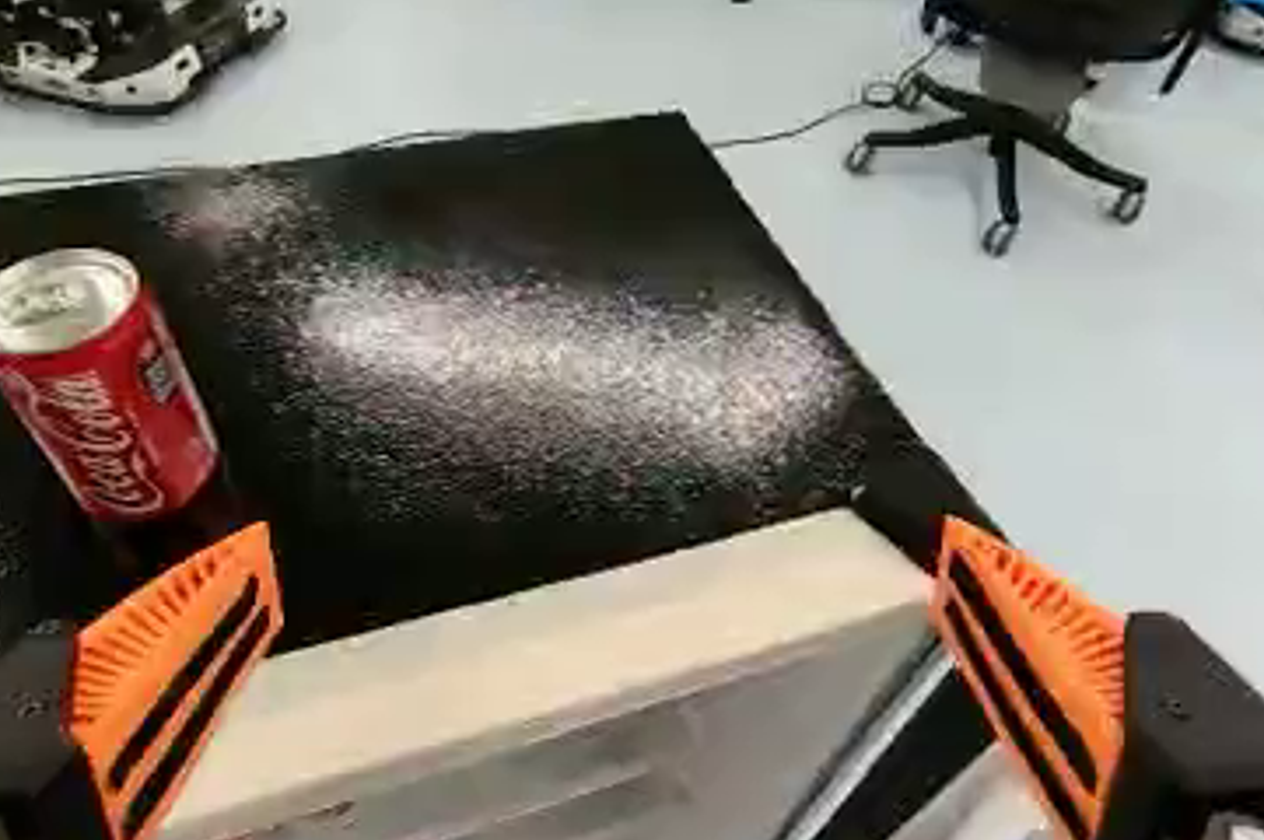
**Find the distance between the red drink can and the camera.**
12 inches

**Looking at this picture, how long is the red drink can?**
4 inches

